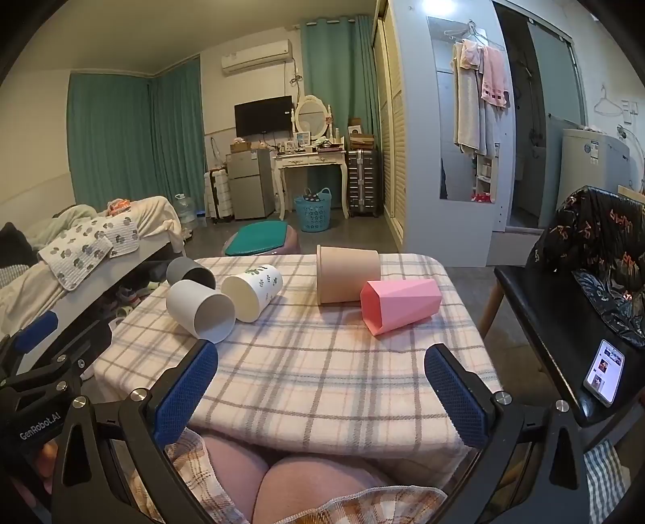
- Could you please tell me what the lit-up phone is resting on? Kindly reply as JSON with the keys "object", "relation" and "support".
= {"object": "phone", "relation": "on", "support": "black chair"}
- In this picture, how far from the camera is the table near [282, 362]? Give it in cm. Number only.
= 27.3
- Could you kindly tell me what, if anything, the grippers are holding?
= The grippers are not holding anything.
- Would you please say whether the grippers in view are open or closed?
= The grippers are open.
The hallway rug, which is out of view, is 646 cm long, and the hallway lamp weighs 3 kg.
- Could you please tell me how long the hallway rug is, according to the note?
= 646 cm
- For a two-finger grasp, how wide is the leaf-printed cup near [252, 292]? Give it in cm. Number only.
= 5.6
